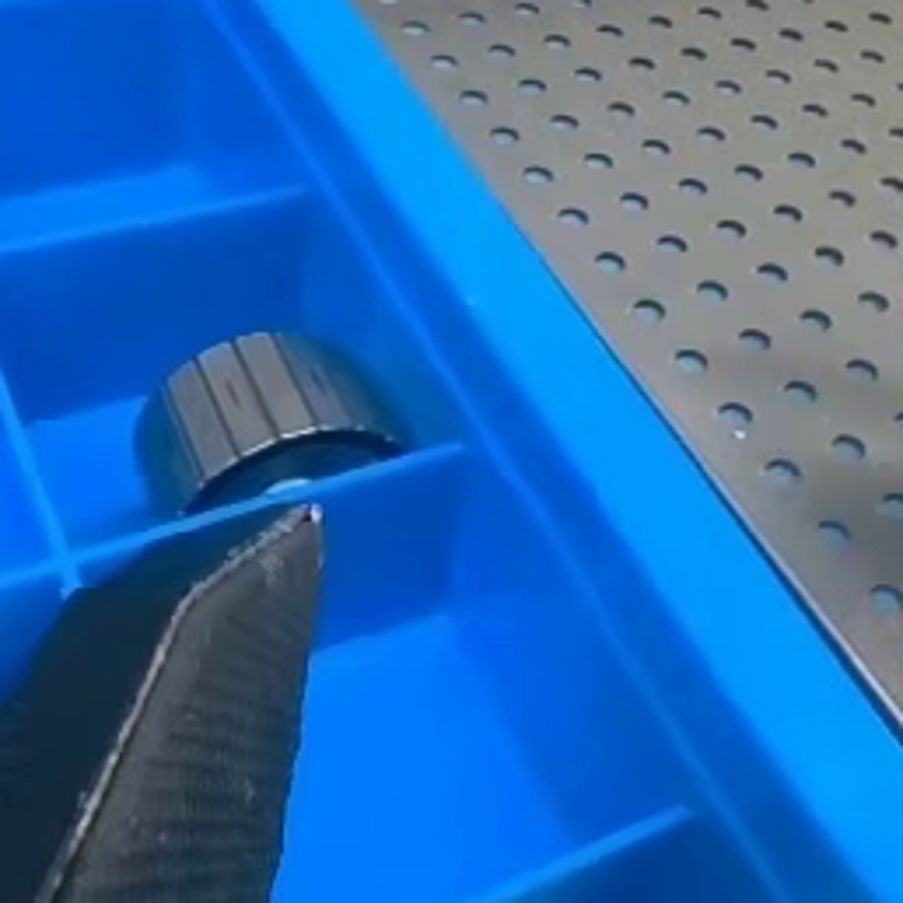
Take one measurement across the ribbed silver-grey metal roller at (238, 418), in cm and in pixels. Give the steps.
Actual size ≈ 3.2 cm
Edges: (138, 447), (367, 382)
Apparent size = √((367 − 138)² + (447 − 382)²) = 238 px
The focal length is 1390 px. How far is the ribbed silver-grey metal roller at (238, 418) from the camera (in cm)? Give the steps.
Depth = focal length × actual size / apparent size = 1390 × 3.2 / 238 = 18.7 cm
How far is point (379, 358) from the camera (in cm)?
19.4
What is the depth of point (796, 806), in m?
0.133
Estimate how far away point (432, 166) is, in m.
0.187
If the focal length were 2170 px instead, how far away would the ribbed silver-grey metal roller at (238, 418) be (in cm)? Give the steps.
Depth = focal length × actual size / apparent size = 2170 × 3.2 / 238 = 29.2 cm
